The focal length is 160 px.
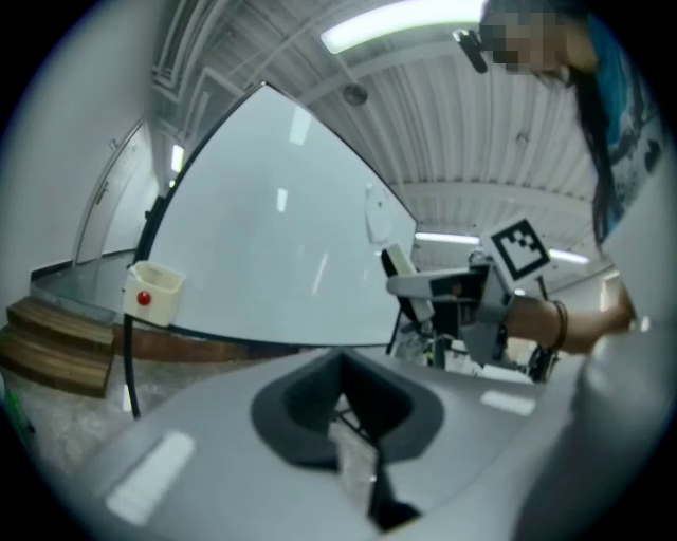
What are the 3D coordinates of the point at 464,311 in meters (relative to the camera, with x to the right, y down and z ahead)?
(0.141, 0.046, 0.149)

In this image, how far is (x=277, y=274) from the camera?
49.6 centimetres

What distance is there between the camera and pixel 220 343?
1.31 meters

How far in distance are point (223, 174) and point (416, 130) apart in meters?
1.97

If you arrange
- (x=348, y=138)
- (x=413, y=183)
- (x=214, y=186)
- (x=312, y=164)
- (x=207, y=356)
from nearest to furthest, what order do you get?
1. (x=214, y=186)
2. (x=312, y=164)
3. (x=207, y=356)
4. (x=348, y=138)
5. (x=413, y=183)

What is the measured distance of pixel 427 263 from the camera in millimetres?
5005

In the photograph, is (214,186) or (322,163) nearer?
(214,186)

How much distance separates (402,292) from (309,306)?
0.45 meters

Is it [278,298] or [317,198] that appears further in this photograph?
[317,198]

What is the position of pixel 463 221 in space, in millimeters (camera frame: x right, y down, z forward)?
(2331, -917, 2481)

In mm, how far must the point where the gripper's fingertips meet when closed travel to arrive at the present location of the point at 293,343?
517

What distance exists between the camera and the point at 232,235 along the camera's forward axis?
40.1 centimetres

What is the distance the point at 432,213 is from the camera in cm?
266.1

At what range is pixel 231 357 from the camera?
4.595 ft

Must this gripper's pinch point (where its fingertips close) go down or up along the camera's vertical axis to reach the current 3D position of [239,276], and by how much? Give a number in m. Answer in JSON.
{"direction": "up", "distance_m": 0.035}

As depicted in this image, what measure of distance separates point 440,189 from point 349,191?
203.8 centimetres

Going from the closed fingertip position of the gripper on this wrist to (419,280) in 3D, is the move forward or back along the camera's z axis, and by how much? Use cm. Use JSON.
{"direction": "forward", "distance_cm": 6.3}

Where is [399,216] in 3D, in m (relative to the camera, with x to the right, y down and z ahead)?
(0.375, -0.339, 0.936)

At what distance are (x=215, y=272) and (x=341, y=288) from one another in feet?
1.52

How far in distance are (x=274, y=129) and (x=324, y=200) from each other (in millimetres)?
323

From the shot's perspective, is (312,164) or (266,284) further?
(312,164)

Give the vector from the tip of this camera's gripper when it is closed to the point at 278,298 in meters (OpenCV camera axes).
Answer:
(-0.208, 0.041, 0.392)

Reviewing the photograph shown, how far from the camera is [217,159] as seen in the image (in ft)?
1.12

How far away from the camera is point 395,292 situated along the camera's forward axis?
0.19 m

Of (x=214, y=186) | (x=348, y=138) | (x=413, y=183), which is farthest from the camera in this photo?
(x=413, y=183)

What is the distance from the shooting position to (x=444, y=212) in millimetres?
2494

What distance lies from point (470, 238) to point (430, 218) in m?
0.85
